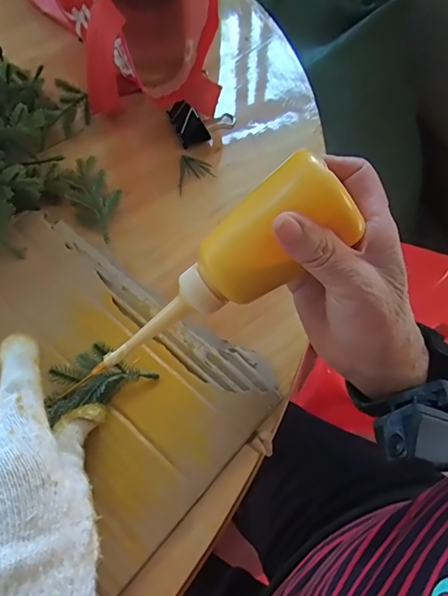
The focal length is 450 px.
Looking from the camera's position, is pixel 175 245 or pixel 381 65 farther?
pixel 381 65

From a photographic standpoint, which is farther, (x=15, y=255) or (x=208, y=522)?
(x=15, y=255)

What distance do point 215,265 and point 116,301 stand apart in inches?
4.70

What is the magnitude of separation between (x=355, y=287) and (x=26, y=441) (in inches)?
7.11

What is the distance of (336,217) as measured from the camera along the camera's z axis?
0.225 m

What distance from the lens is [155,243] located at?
1.214 ft

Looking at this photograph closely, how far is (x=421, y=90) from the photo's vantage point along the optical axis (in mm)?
927

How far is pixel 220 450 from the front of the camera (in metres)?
0.285

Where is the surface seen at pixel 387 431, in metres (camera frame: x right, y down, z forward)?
(0.086, 0.071, 0.237)

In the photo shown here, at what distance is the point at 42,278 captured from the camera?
34.0 cm

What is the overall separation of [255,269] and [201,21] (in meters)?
0.300

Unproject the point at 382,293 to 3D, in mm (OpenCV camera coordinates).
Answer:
(81, -2, 231)

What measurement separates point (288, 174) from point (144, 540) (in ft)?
0.723

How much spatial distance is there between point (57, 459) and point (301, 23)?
2.505 feet

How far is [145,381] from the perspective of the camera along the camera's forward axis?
0.303 metres

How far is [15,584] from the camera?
19.7 centimetres

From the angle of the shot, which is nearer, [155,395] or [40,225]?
[155,395]

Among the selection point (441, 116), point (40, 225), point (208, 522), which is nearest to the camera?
point (208, 522)

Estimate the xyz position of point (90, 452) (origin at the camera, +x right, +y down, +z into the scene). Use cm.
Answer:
(-8.3, 9.6, 28.0)

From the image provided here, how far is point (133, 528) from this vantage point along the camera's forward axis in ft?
0.862

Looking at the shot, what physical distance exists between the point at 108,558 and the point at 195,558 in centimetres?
5.0

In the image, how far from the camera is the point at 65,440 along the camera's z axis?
261 millimetres

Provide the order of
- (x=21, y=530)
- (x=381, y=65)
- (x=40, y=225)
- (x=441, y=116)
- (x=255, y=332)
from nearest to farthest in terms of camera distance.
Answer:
(x=21, y=530), (x=255, y=332), (x=40, y=225), (x=381, y=65), (x=441, y=116)
